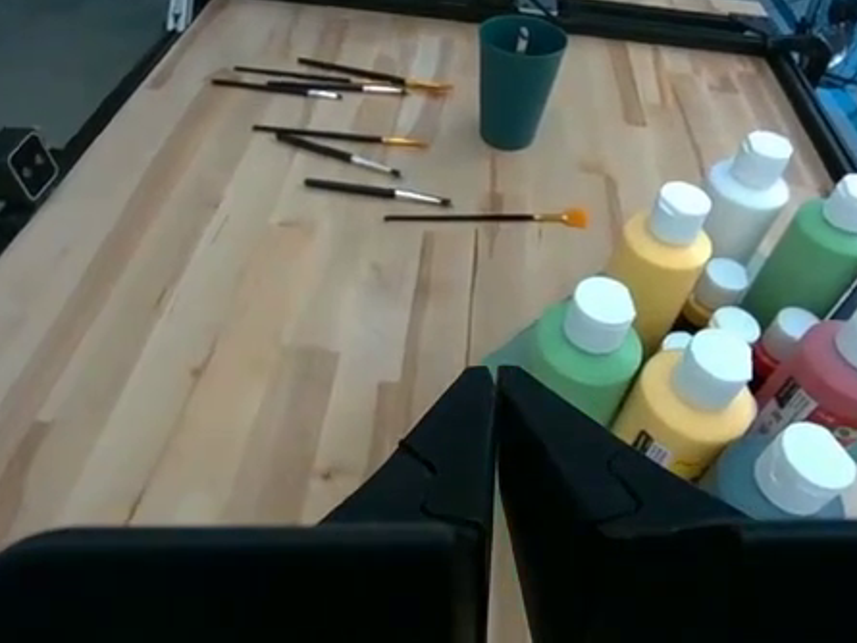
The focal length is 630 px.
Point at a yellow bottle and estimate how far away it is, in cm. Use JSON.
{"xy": [688, 409], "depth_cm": 26.1}
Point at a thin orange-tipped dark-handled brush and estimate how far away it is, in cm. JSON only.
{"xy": [572, 216], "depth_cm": 55.7}
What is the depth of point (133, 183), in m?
0.537
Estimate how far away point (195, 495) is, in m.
0.360
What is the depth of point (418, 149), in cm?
60.9
